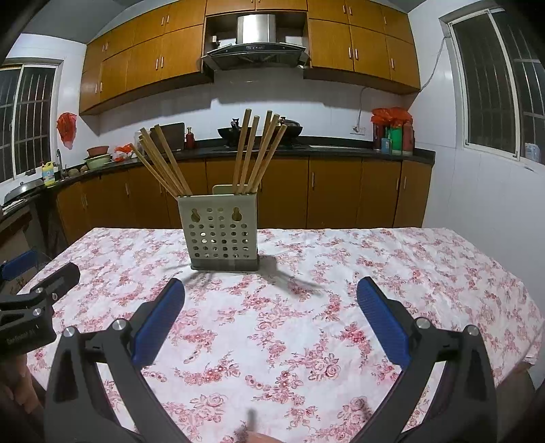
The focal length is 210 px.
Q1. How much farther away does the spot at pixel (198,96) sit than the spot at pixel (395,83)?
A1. 36cm

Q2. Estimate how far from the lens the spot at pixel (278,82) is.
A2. 172cm

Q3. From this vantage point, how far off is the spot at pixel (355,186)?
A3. 153cm

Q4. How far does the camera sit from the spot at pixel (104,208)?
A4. 156cm

